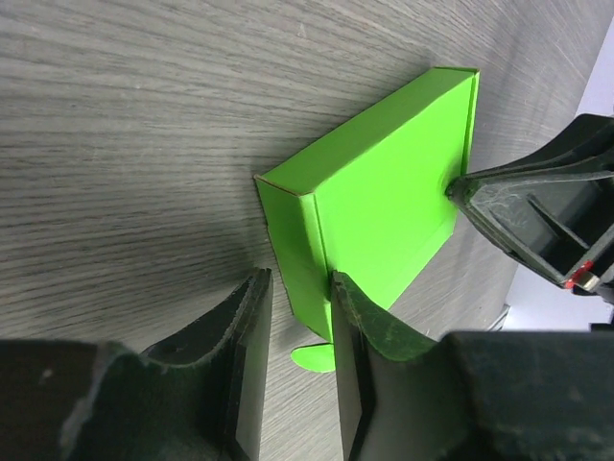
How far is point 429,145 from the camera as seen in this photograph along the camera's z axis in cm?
17.6

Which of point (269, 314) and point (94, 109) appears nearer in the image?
point (94, 109)

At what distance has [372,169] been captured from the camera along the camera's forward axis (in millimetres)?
146

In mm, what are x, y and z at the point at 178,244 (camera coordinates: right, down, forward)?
(-41, 4, 121)

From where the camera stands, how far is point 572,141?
0.23 metres

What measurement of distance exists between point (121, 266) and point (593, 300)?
72.8 centimetres

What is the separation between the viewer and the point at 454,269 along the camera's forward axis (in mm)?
354

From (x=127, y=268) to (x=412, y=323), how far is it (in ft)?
0.84

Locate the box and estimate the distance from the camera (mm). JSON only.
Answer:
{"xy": [384, 183], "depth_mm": 157}

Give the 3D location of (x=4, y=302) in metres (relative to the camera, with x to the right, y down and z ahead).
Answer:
(-0.073, 0.017, 0.090)

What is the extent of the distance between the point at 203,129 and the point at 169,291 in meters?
0.05

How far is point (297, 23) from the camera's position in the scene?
0.13 meters

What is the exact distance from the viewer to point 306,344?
200 millimetres

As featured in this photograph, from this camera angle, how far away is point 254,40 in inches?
4.58

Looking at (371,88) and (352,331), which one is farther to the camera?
(371,88)

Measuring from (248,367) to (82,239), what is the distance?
56 millimetres

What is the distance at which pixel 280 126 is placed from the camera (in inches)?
5.36

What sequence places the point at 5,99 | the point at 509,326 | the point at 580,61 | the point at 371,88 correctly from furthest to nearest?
the point at 509,326 > the point at 580,61 > the point at 371,88 > the point at 5,99
